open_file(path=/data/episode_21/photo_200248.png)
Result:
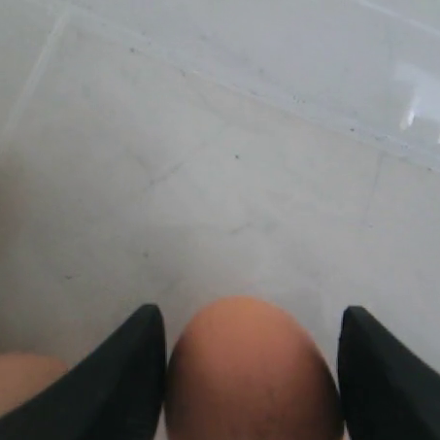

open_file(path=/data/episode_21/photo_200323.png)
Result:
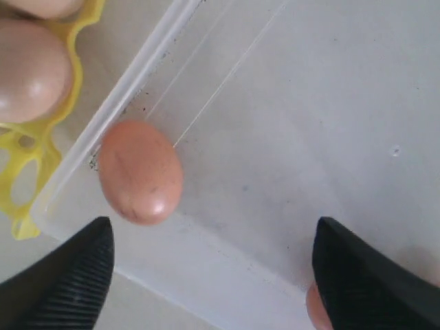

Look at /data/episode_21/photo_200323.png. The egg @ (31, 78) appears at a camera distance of 13.4 centimetres.
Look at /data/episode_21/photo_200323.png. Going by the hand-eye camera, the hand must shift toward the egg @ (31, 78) up.
